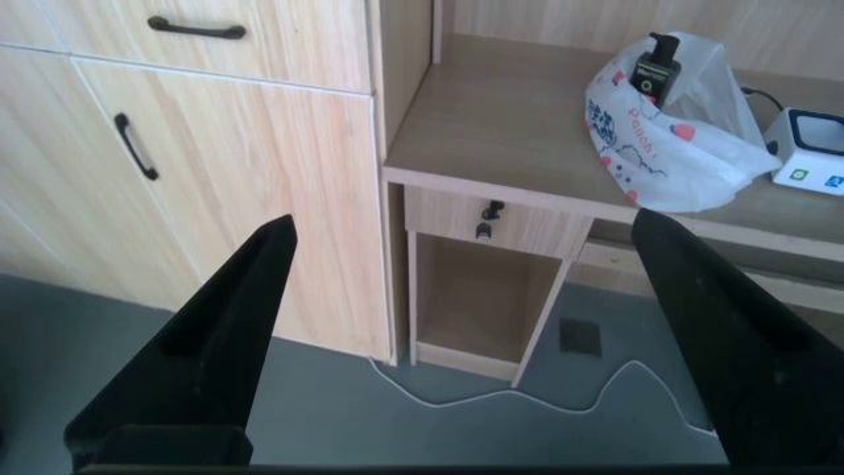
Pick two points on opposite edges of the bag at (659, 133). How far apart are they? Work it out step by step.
Actual size: about 23.0 cm
Edge pixels: (602, 163), (741, 92)
Size in pixels = sqrt((741 - 602)^2 + (163 - 92)^2) = 156 px
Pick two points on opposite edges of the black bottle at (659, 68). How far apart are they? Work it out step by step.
Actual size: about 5.7 cm
Edge pixels: (638, 59), (675, 76)
Size in pixels = sqrt((675 - 638)^2 + (76 - 59)^2) = 41 px
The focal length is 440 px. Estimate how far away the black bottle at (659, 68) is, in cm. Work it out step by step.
Depth = focal length * actual size / size in pixels = 440 * 5.7 / 41 = 61.2 cm
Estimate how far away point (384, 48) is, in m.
0.511
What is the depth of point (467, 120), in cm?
68.2
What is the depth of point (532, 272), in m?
1.054
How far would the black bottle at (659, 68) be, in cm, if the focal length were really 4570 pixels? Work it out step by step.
Depth = focal length * actual size / size in pixels = 4570 * 5.7 / 41 = 635.3 cm
